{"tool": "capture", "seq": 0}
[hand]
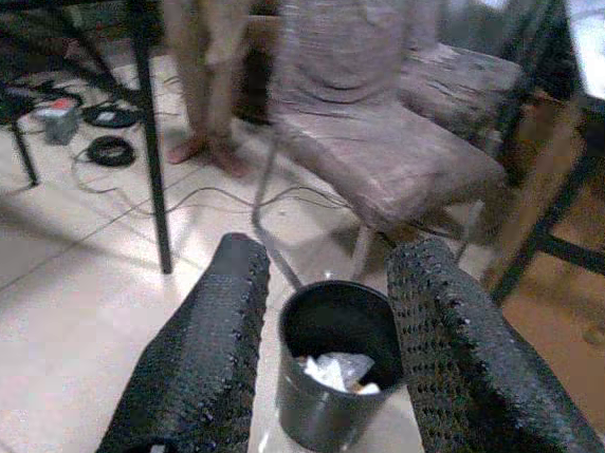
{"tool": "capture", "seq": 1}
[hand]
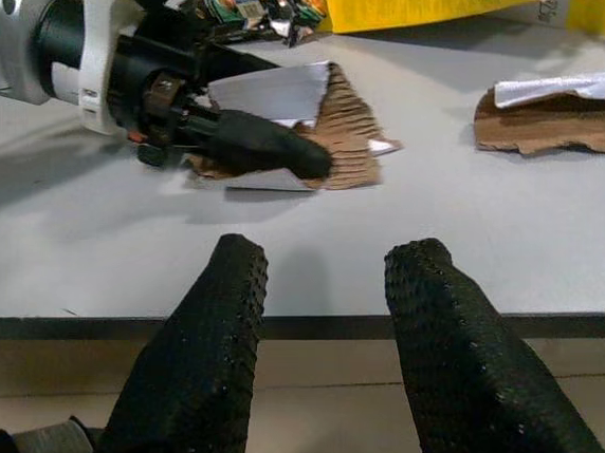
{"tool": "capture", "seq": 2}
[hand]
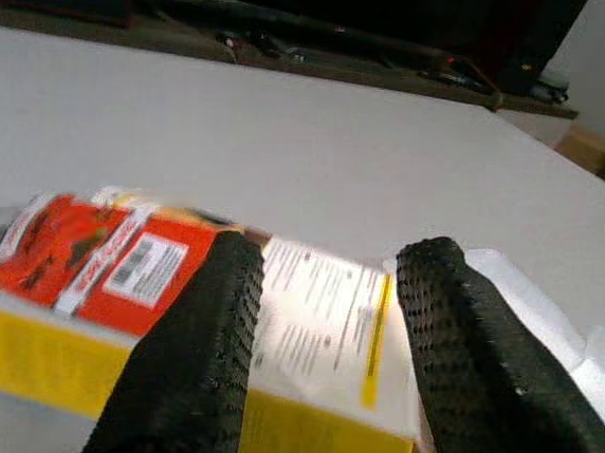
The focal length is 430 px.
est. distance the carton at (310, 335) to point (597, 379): 15.8 centimetres
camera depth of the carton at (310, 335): 14.8 centimetres
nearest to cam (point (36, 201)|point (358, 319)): point (358, 319)
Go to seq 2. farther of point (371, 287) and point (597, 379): point (597, 379)
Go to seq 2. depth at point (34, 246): 16.5 centimetres
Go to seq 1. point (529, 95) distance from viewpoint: 20.0 centimetres
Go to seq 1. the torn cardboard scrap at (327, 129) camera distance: 22.4 centimetres
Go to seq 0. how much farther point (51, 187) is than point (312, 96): 29.7 centimetres
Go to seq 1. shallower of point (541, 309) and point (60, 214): point (541, 309)
